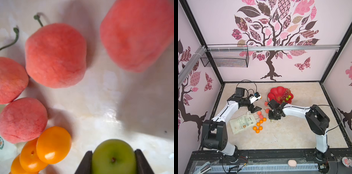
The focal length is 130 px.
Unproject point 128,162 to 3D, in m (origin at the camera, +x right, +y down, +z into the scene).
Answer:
(0.026, 0.044, 0.076)

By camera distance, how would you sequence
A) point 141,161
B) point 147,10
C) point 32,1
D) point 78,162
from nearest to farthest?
point 147,10, point 141,161, point 32,1, point 78,162

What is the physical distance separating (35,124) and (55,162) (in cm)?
4.0

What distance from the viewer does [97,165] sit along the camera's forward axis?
0.262 feet

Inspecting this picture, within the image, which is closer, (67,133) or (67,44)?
(67,44)

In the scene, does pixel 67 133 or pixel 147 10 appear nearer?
pixel 147 10

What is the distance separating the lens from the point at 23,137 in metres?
0.135

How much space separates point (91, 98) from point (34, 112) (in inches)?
2.28

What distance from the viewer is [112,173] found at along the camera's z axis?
0.075 m

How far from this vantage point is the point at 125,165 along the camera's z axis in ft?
0.248

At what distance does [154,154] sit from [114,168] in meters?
0.052

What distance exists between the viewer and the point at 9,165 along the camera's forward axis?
9.83 inches

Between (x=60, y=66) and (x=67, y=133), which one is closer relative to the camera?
(x=60, y=66)

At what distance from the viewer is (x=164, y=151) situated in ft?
0.321

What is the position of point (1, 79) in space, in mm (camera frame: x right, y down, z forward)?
(-71, -6, 129)

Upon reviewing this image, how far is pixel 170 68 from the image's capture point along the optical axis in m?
0.079

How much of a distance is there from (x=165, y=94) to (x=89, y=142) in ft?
0.298

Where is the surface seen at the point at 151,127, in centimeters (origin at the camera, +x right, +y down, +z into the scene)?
(5.4, 3.2, 9.8)

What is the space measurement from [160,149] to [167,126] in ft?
0.073

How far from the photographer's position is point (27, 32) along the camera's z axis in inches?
5.51

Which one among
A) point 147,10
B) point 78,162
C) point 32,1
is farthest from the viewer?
point 78,162

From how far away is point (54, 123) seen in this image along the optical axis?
159mm
